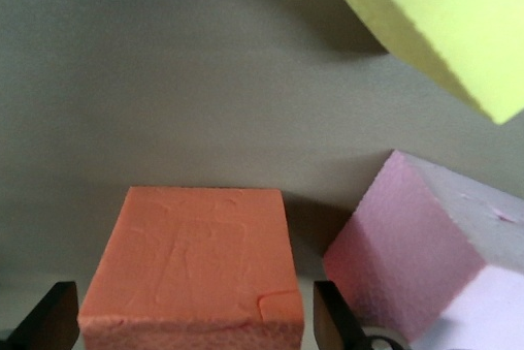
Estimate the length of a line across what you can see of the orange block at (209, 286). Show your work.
Actual size ≈ 5.8 cm
Endpoints: (91, 286), (297, 286)
Size in pixels = 297 - 91 = 206 px
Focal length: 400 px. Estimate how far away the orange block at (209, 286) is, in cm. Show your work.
Depth = focal length · actual size / size in pixels = 400 · 5.8 / 206 = 11.3 cm
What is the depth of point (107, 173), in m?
0.152
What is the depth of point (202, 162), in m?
0.149
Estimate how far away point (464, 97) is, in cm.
8.0
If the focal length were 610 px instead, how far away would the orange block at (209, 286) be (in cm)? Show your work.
Depth = focal length · actual size / size in pixels = 610 · 5.8 / 206 = 17.2 cm
